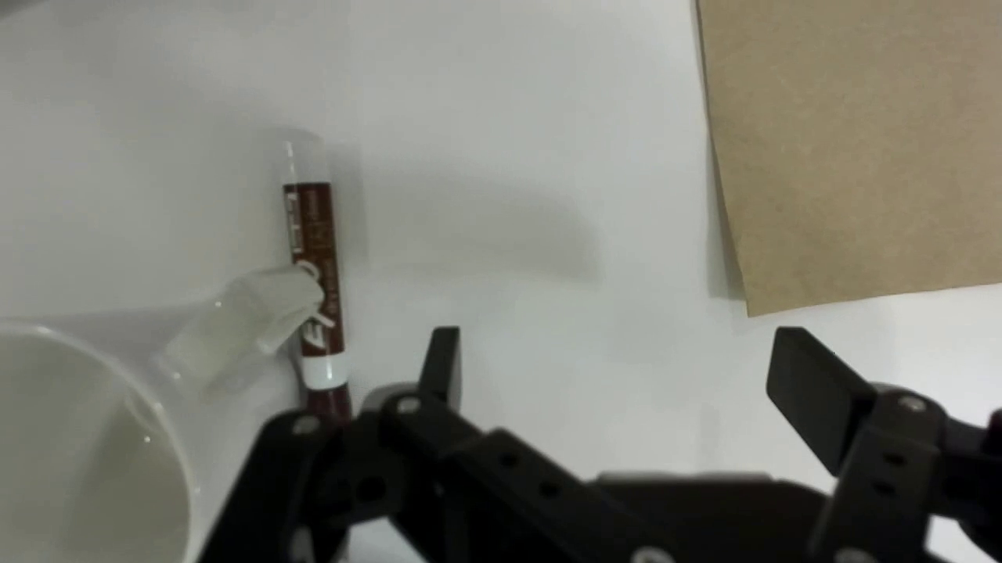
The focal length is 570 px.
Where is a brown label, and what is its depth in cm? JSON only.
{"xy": [308, 196], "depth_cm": 21.1}
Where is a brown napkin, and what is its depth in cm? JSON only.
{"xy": [854, 83], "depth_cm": 20.1}
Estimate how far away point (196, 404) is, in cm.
15.2
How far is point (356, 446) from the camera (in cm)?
11.1
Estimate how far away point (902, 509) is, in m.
0.080
